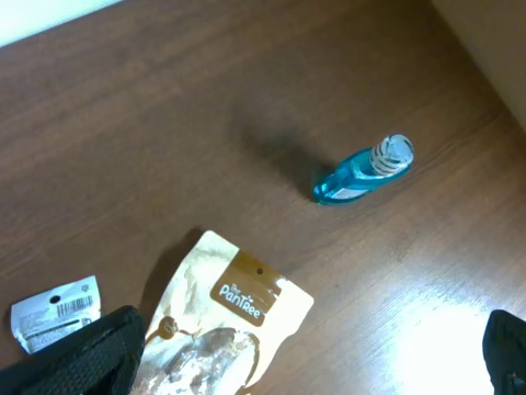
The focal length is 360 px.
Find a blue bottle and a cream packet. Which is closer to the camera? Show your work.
Blue bottle: at (379, 164), depth ≈ 32.8 cm
Cream packet: at (233, 307), depth ≈ 38.9 cm
Comparison: 32.8 < 38.9
Answer: blue bottle
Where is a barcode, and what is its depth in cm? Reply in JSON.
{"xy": [80, 303], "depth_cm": 37.6}
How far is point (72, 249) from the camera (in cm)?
39.6
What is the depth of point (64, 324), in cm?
36.2
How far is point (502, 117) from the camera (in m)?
0.575
